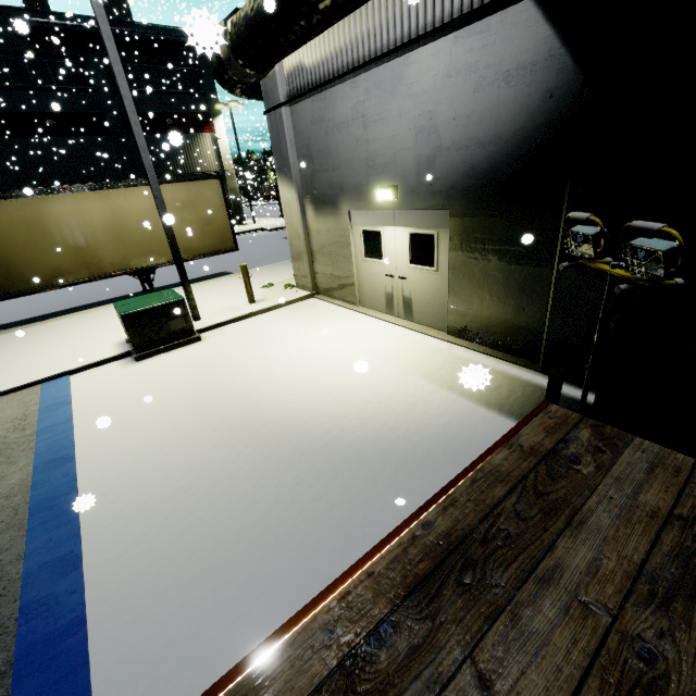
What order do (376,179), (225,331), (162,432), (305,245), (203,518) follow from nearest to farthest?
1. (203,518)
2. (162,432)
3. (376,179)
4. (225,331)
5. (305,245)

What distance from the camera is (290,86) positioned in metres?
8.58

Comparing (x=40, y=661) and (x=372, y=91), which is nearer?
(x=40, y=661)

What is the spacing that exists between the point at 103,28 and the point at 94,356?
22.0 feet

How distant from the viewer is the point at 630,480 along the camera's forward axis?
1336 mm

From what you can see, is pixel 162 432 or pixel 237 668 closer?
pixel 237 668

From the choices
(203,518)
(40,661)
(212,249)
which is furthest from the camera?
(212,249)

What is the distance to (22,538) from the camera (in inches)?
153

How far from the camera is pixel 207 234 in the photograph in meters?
13.2

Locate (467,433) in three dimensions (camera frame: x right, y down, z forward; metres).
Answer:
(1.59, 1.14, 4.66)

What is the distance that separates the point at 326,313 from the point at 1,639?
25.3ft

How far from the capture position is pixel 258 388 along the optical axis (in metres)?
6.31

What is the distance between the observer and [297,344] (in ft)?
25.8

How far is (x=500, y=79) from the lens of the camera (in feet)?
16.2

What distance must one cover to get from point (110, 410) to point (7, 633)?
3663mm

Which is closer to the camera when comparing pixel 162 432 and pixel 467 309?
pixel 162 432

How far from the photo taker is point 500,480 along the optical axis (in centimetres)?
140

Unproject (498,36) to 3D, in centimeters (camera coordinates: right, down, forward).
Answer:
(206, -427, 477)

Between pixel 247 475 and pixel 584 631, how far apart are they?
13.3 feet

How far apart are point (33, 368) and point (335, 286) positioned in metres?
7.47

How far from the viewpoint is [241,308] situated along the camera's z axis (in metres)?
10.2

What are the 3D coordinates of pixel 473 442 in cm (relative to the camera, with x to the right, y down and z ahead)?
(163, 122, 451)

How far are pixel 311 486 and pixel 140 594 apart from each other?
1.85 meters
